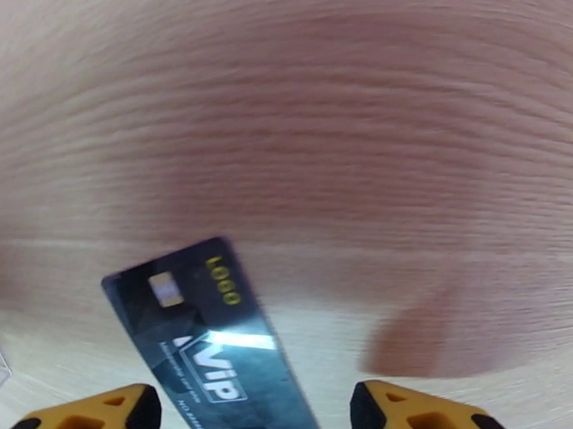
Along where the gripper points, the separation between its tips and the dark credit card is 22 mm.
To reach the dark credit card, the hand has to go left.
